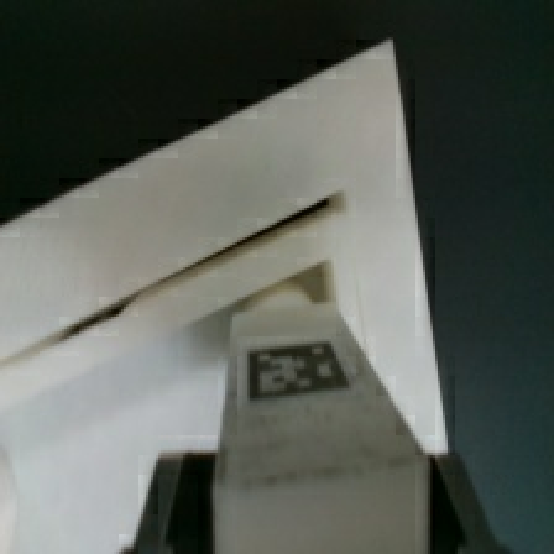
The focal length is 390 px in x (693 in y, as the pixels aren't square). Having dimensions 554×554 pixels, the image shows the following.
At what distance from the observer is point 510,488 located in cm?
15.4

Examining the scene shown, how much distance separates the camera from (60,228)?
0.342ft

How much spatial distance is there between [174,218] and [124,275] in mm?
16

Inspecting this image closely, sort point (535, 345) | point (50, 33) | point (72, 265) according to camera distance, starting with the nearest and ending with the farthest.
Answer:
1. point (72, 265)
2. point (50, 33)
3. point (535, 345)

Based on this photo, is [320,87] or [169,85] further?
[169,85]

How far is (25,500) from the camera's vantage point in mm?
137

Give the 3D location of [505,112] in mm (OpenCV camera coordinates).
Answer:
(81, -33, 142)

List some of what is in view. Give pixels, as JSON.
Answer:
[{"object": "leg", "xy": [302, 409]}]

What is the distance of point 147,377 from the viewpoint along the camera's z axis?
13.7 cm

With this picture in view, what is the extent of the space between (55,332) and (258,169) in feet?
0.20

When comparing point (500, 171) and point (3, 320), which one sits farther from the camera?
point (500, 171)

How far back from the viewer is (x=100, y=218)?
0.344 feet

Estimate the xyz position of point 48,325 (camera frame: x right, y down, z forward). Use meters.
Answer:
(-0.063, 0.008, 0.107)

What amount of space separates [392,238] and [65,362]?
3.70 inches

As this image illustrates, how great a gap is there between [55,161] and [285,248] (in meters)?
0.08

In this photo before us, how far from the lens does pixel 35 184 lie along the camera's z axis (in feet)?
0.43

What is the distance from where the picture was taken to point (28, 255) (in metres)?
0.10

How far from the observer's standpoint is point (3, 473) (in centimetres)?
13.5
